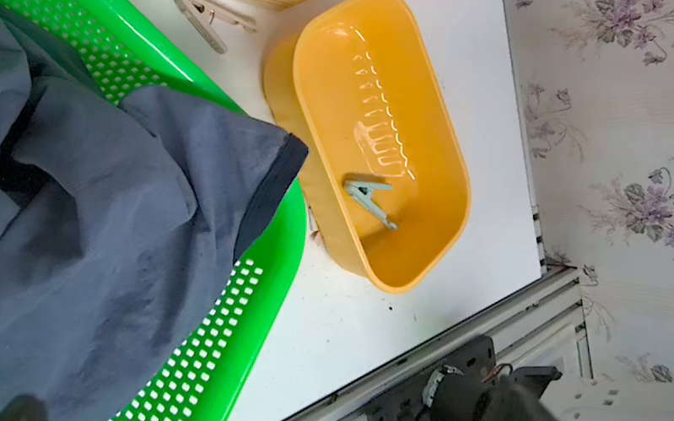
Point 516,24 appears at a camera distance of 0.839 meters.
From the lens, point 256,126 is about 0.352 meters away.
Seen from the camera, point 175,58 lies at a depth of 0.334 meters.
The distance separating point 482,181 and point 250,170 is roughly 0.437 meters.
